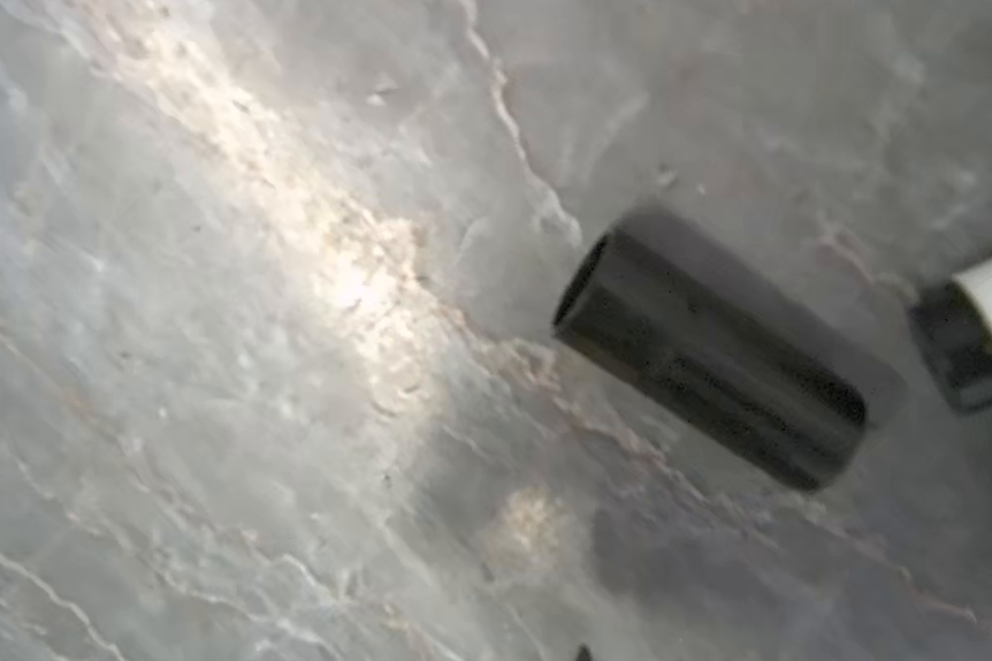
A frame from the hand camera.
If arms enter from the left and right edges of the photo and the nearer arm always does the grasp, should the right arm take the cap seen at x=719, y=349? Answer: yes
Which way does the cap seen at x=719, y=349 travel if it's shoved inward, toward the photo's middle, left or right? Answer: left
